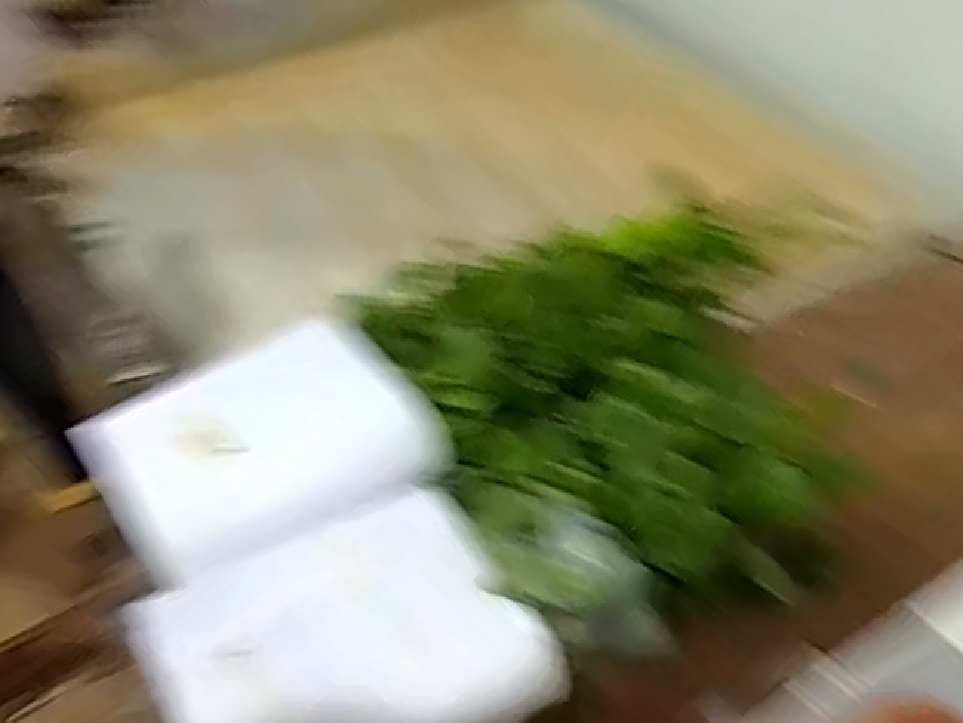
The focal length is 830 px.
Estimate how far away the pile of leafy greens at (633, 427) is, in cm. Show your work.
Opposite edges: (364, 332), (796, 230)
True span ~ 37.7 cm
Apparent span = sqrt((796 - 364)**2 + (332 - 230)**2) = 444 px
Depth = focal length * true span / apparent span = 830 * 37.7 / 444 = 70.5 cm
